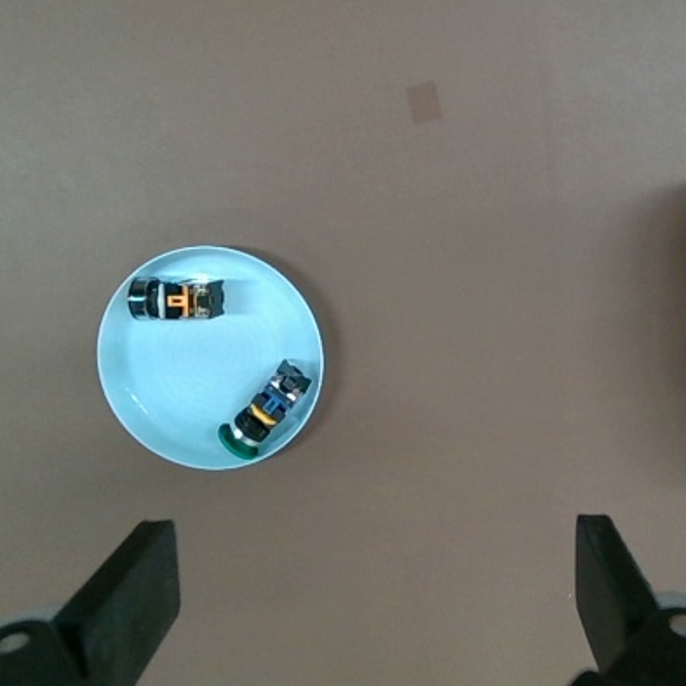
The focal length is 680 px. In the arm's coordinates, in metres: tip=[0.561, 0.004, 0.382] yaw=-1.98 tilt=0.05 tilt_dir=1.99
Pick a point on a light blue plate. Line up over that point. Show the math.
Light blue plate: pixel (176, 376)
Where the gripper would land: (427, 292)
Offset right in the image ≈ -0.210 m
Offset up in the image ≈ -0.067 m
Image right, in the arm's axes = (cos(yaw), sin(yaw)) = (cos(-1.98), sin(-1.98)) = (-0.398, -0.917)
Image up, in the arm's axes = (-sin(yaw), cos(yaw)) = (0.917, -0.398)
Move = offset right × image right + offset up × image up = -0.210 × (-0.398, -0.917) + (-0.067) × (0.917, -0.398) = (0.022, 0.219) m
Target = tip + move = (0.561, 0.004) + (0.022, 0.219) = (0.583, 0.223) m
Length of the move = √(0.022² + 0.219²) = 0.220 m
Lined up before the move (within 0.02 m)? 0.220 ≥ 0.02, so no
